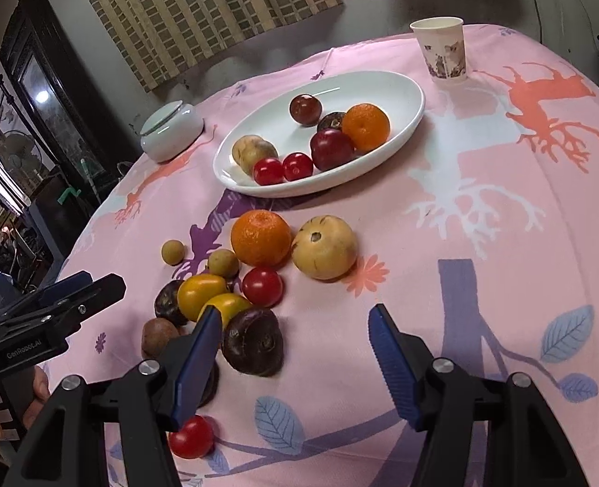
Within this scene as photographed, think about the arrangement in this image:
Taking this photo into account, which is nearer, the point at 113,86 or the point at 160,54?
the point at 160,54

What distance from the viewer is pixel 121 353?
0.773ft

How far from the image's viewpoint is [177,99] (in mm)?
1157

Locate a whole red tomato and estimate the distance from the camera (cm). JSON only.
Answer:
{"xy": [191, 437], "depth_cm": 13.6}

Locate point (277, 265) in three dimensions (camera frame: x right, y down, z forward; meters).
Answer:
(-0.018, 0.017, 0.228)

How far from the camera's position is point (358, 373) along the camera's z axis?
0.494 feet

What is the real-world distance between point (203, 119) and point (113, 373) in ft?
1.741

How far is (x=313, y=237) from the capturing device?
19.4cm

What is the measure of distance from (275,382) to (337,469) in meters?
0.069

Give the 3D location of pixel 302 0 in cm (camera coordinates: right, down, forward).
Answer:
(1.0, -76.0, 65.8)

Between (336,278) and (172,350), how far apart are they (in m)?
0.131

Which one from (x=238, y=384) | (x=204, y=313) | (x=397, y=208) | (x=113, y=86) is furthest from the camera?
(x=113, y=86)

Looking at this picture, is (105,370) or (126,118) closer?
(105,370)

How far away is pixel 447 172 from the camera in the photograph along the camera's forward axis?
213mm

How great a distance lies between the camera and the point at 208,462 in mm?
142

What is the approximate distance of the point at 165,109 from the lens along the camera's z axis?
0.483 metres

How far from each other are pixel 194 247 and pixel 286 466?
0.228 metres

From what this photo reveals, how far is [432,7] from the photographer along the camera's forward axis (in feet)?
2.117
